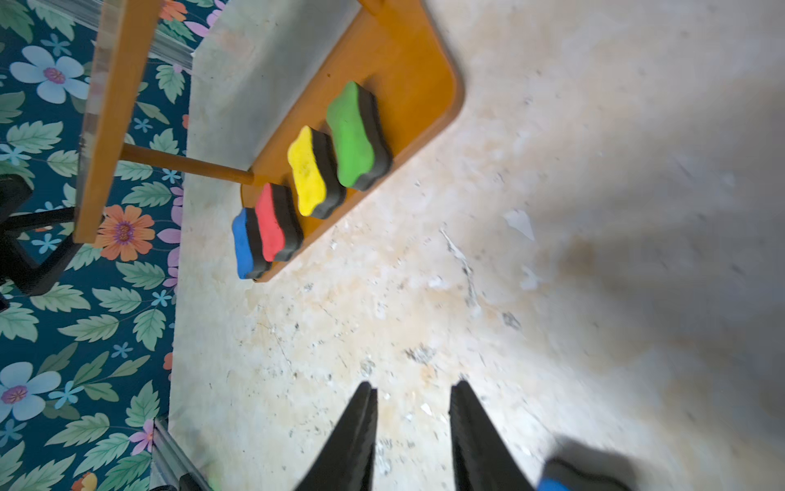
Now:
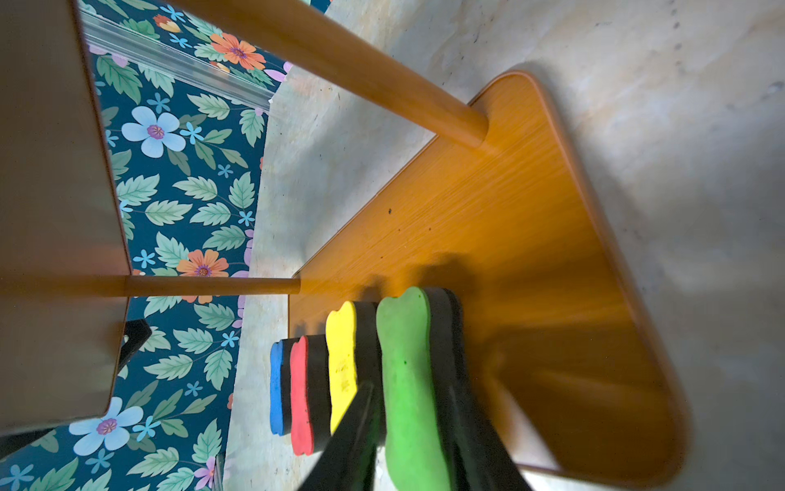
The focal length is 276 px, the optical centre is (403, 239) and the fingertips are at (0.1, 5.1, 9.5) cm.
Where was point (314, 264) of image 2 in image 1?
[266, 152]
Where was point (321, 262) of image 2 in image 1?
[272, 146]
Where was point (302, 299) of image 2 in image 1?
[255, 187]
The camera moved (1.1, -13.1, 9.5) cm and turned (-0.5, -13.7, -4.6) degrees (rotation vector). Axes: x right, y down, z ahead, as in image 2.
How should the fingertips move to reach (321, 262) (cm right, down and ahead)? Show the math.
In image 1: (272, 146)
Lens distortion: small, but non-square pixels can throw off triangulation
Depth by eye ≈ 24.7 cm
Right of the camera ≈ -7.4 cm
Down from the camera ≈ 1.9 cm
Offset = (right, down, depth) − fingertips = (-7.4, 1.9, 24.7) − (0.1, 5.1, 9.5) = (-7.5, -3.2, 15.2) cm
Is that point where the fingertips would close? no
